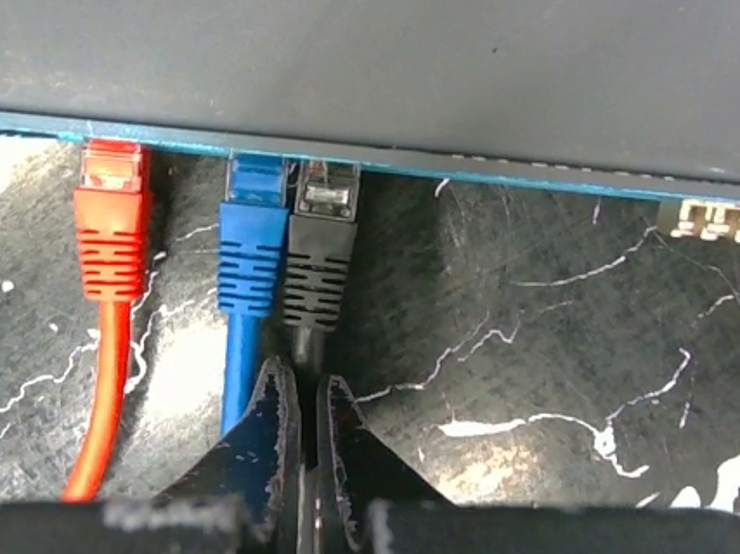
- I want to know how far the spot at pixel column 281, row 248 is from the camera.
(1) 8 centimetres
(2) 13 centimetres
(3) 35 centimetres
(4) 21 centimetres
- (2)
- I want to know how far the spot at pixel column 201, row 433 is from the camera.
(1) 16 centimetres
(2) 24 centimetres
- (1)
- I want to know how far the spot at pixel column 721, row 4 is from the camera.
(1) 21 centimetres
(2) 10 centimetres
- (2)
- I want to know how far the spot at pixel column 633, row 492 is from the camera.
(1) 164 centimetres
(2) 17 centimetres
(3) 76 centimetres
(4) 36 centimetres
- (2)
